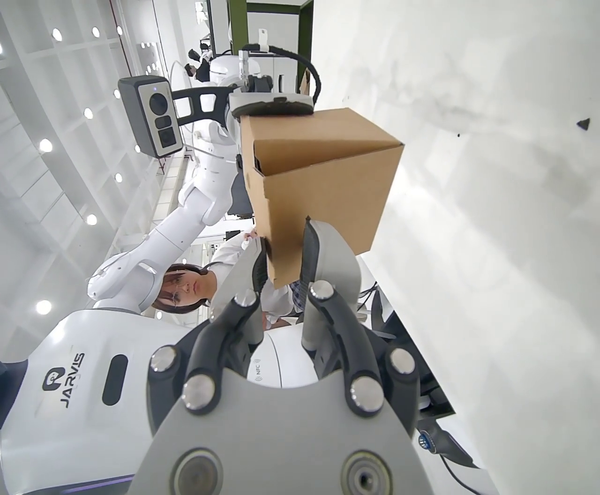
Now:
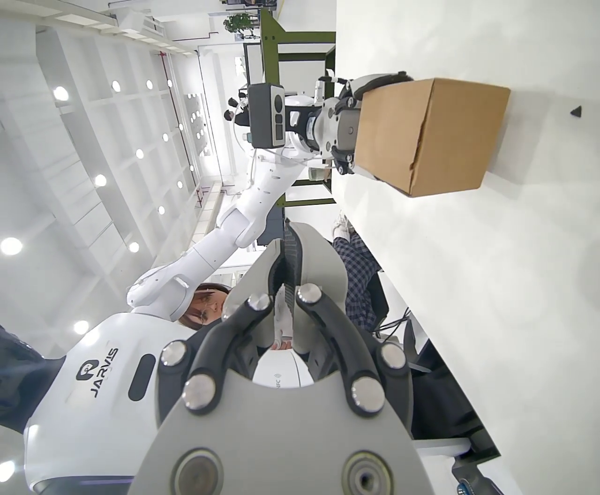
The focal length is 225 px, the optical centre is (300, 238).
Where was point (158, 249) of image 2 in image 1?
[119, 221]
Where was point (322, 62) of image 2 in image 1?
[296, 16]
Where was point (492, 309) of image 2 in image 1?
[465, 306]
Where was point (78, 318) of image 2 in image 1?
[39, 298]
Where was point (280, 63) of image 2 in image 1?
[248, 14]
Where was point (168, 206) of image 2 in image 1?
[126, 172]
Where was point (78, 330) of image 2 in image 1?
[41, 310]
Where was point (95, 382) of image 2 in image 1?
[64, 392]
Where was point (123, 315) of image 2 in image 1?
[86, 312]
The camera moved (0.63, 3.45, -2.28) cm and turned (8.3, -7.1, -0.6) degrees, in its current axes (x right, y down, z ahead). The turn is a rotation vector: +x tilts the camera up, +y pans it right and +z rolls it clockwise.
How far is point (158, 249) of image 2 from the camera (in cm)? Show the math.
Same point in image 1: (119, 221)
Lens distortion: too large to triangulate
Depth ≈ 494.5 cm
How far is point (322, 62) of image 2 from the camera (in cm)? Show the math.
Same point in image 1: (296, 16)
Lens distortion: too large to triangulate
Depth ≈ 97.8 cm
